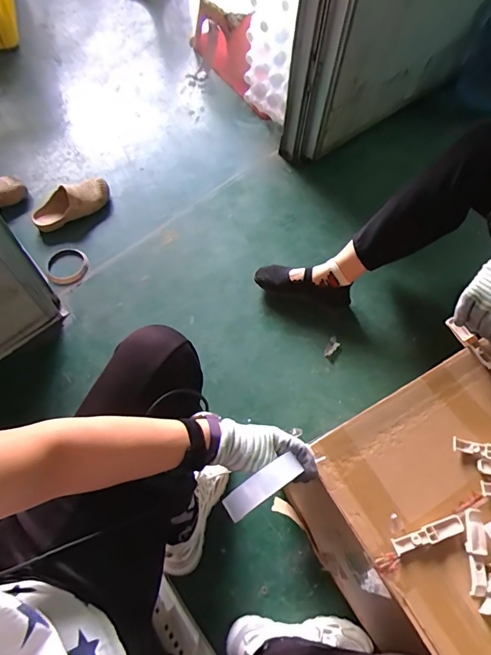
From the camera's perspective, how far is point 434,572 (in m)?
0.535

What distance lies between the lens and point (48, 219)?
1.250 metres

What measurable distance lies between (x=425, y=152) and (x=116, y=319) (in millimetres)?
965

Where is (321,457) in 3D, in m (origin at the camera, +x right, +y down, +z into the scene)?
(0.108, 0.185, 0.586)

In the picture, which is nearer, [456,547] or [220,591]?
[456,547]

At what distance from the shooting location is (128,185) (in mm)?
1356

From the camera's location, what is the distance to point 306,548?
33.47 inches

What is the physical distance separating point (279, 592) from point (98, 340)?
2.347 ft

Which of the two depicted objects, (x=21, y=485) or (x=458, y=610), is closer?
(x=21, y=485)

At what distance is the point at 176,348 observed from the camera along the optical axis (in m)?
0.579

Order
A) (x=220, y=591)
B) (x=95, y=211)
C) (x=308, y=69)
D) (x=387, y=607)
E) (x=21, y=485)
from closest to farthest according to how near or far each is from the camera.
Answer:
1. (x=21, y=485)
2. (x=387, y=607)
3. (x=220, y=591)
4. (x=308, y=69)
5. (x=95, y=211)

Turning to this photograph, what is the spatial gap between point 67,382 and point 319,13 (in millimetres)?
1024

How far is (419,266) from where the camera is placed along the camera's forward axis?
1.097 meters

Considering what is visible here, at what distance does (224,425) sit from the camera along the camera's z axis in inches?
21.80

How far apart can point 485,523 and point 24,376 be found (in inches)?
40.18

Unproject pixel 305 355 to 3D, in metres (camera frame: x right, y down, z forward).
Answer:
(0.153, 0.070, 1.046)

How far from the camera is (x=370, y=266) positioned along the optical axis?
1.015 metres

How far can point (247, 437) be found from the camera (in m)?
0.542

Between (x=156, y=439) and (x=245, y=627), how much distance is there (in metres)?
0.496

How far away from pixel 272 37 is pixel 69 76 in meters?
1.247

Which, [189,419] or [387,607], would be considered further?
[387,607]

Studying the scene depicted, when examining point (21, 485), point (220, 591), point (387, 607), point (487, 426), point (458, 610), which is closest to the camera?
point (21, 485)

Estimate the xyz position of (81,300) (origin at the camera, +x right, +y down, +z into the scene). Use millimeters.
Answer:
(-452, -75, 1137)
